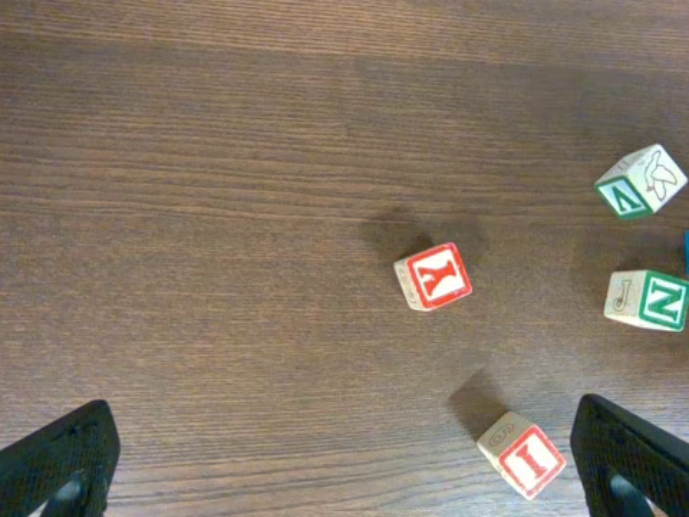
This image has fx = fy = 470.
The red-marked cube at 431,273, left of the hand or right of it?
Right for the red-marked cube at 431,273.
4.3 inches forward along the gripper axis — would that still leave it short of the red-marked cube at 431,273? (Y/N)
Y.
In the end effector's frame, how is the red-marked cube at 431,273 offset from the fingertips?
Go 1.8 inches right, 1.8 inches down and 6.0 inches forward.
